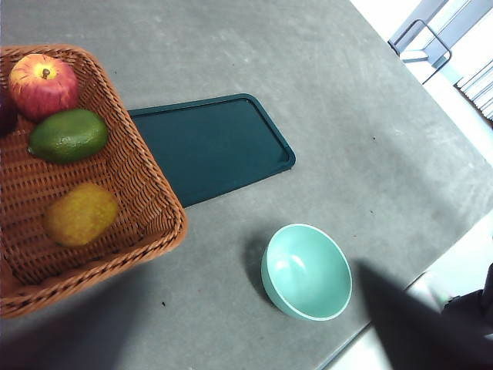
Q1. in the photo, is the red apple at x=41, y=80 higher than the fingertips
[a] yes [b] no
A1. [a] yes

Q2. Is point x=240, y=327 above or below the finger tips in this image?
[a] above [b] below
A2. [b] below

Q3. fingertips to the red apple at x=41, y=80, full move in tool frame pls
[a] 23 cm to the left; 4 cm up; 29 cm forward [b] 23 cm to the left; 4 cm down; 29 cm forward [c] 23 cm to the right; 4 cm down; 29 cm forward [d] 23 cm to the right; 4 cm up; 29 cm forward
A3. [a] 23 cm to the left; 4 cm up; 29 cm forward

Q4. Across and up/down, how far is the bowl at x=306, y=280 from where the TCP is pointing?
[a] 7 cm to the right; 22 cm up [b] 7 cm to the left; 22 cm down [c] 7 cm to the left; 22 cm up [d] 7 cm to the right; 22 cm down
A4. [d] 7 cm to the right; 22 cm down

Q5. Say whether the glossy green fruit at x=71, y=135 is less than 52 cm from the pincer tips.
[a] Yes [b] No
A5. [a] Yes

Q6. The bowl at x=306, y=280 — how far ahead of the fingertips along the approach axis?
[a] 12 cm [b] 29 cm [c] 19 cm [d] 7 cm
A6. [b] 29 cm

